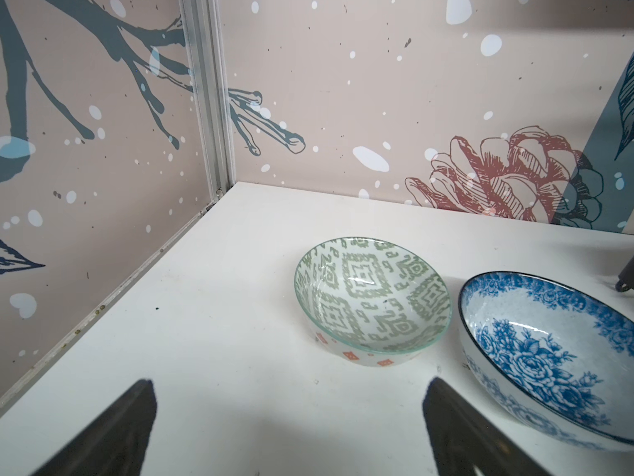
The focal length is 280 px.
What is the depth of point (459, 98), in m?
0.398
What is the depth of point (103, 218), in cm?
33.1
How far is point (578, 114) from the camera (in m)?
0.370
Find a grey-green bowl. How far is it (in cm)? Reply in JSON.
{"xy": [373, 298], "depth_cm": 27.8}
